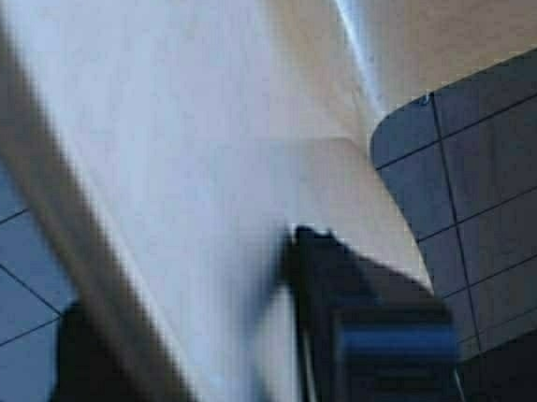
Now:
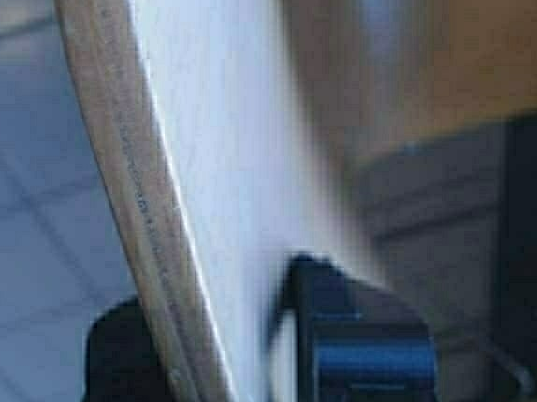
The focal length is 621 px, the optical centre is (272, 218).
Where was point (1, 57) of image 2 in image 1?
out of view
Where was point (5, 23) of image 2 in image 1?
out of view
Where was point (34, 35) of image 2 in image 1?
out of view
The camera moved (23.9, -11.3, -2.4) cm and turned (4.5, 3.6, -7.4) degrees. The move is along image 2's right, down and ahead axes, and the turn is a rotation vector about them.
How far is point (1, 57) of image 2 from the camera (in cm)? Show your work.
In image 1: out of view, so can't triangulate
Depth ≈ 83.2 cm
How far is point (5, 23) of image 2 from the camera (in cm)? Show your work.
In image 1: out of view, so can't triangulate
Depth ≈ 80.5 cm
